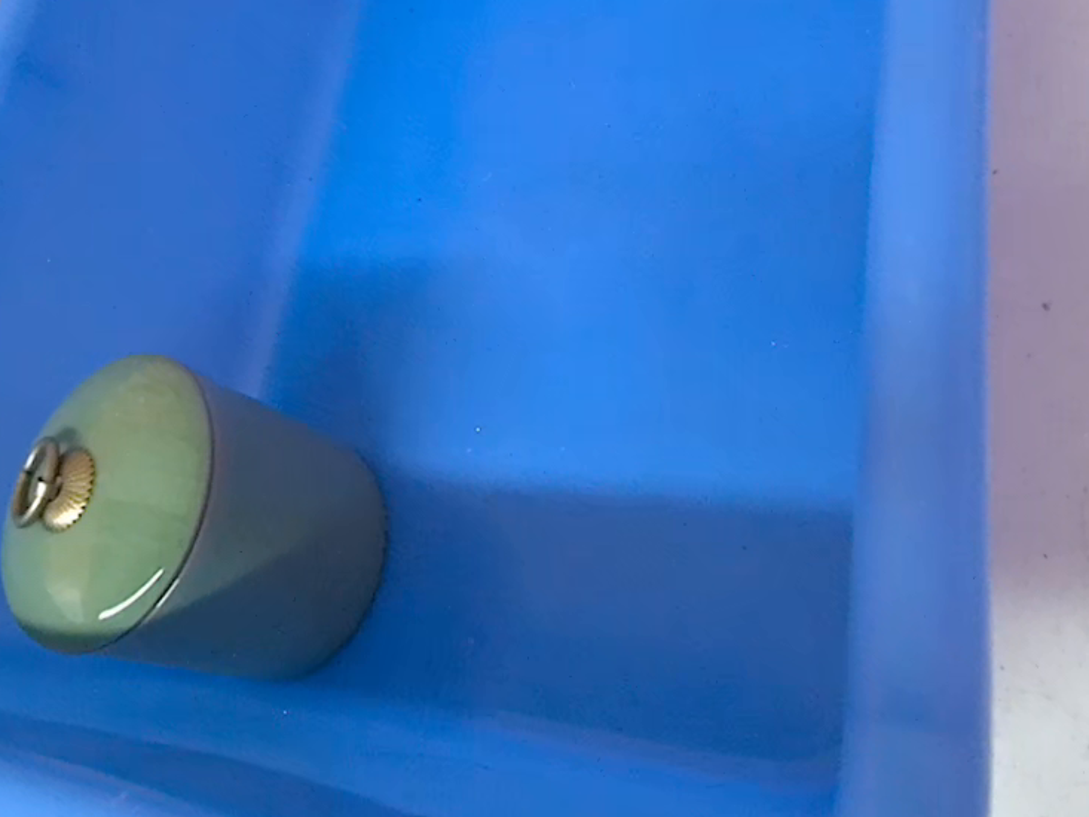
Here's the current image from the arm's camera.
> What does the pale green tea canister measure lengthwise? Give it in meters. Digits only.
0.108
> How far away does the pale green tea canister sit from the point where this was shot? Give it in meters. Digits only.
0.264
